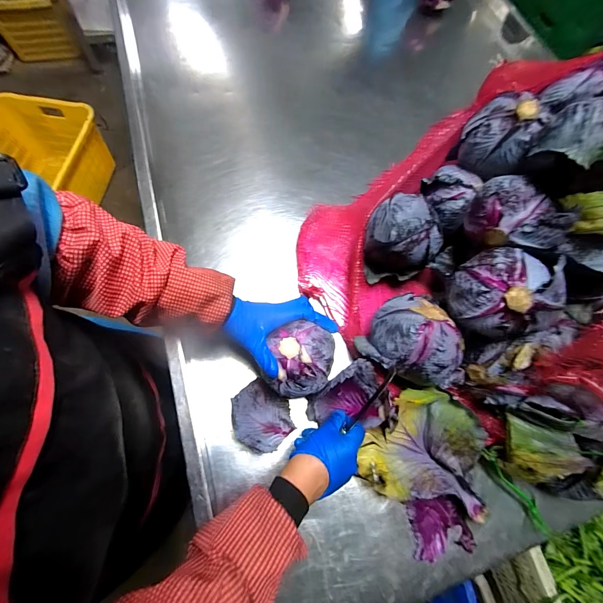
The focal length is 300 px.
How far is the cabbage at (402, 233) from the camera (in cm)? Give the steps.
Endpoints: (401, 192), (401, 280)
Actual size ≈ 14.6 cm
Size in pixels = 280 − 192 = 88 px
Depth = focal length × actual size ÷ size in pixels = 300 × 14.6 ÷ 88 = 49.8 cm
